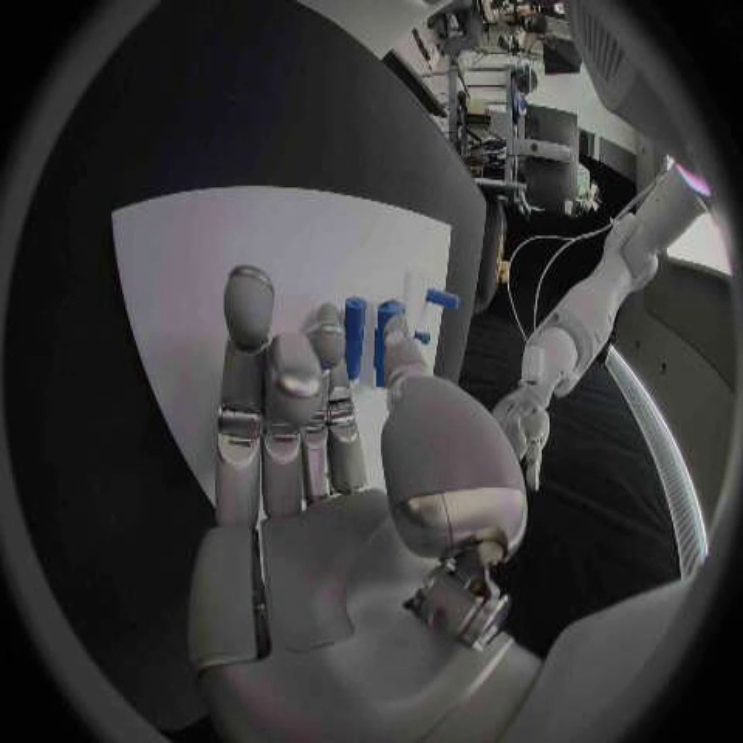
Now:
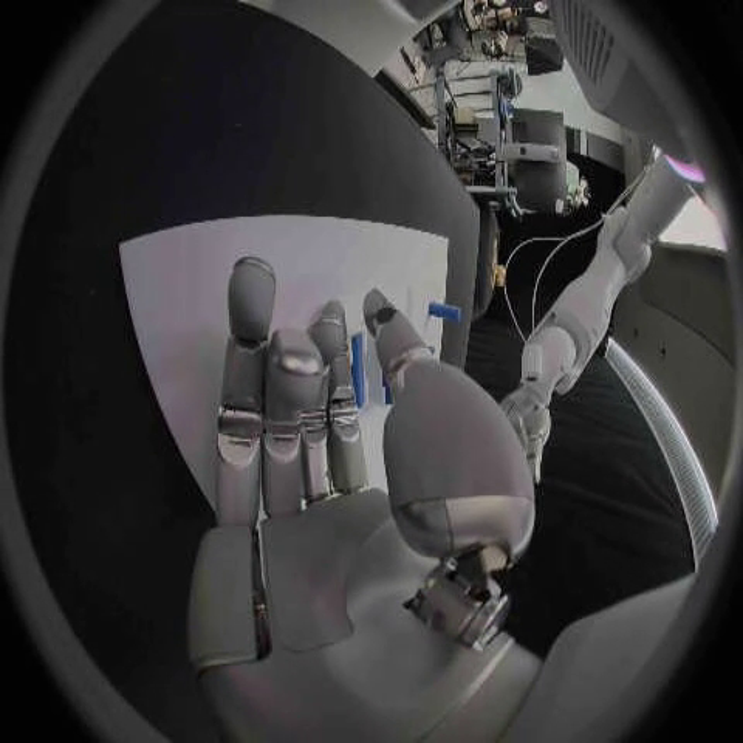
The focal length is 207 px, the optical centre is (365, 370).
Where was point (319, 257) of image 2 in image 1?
[316, 235]
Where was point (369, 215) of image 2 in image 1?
[370, 196]
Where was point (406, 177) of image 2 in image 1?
[410, 161]
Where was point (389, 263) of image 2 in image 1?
[388, 246]
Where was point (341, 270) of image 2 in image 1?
[338, 248]
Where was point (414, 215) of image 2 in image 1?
[417, 200]
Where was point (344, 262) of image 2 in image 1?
[342, 241]
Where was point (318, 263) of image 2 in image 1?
[315, 241]
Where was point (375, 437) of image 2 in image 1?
[367, 419]
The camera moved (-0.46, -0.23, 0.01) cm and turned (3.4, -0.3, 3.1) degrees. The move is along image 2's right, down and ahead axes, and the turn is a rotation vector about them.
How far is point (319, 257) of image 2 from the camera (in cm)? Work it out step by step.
Same point in image 1: (316, 235)
Lens distortion: too large to triangulate
Estimated depth ≈ 12.1 cm
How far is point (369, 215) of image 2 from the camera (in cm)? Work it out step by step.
Same point in image 1: (370, 196)
Lens distortion: too large to triangulate
Estimated depth ≈ 15.4 cm
